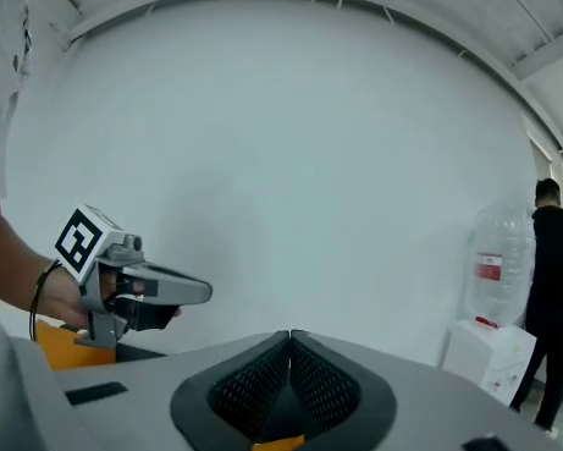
the surface at (149, 253) camera distance (inches): 26.4
estimated depth of the surface at (139, 121) (inches): 28.0
camera depth of the surface at (207, 326) (inches): 25.6
